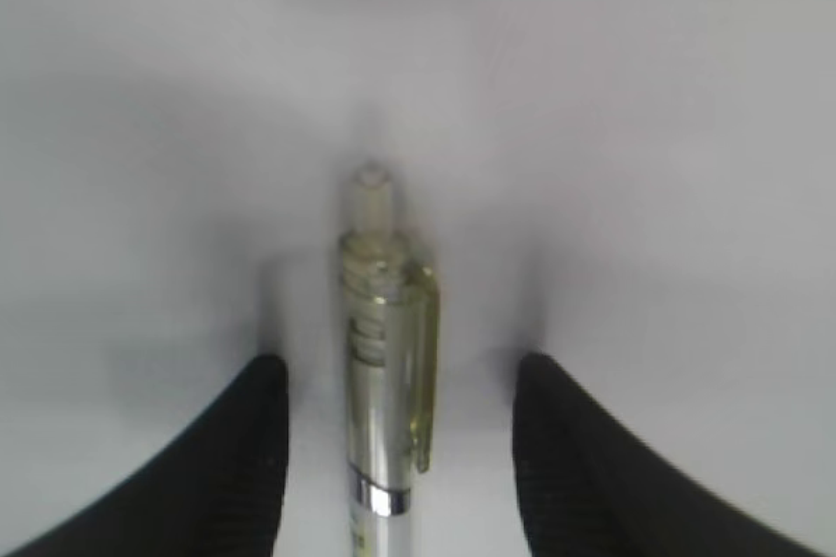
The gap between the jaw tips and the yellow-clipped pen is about 21 mm.
